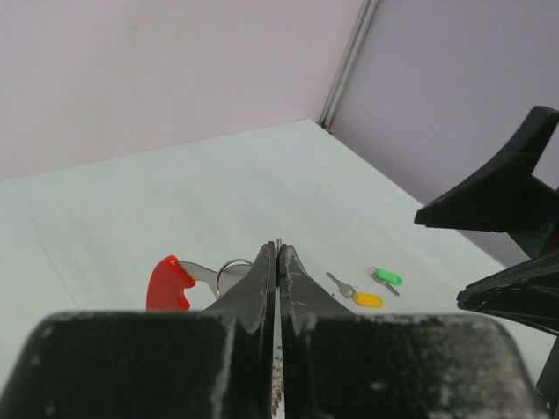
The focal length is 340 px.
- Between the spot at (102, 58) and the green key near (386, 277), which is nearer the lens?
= spot at (102, 58)
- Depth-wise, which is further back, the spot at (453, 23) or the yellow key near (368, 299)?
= spot at (453, 23)
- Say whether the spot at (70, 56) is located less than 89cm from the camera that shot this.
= yes
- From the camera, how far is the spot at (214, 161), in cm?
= 68.7
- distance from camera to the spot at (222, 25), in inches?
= 23.1
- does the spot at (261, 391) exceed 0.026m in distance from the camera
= yes
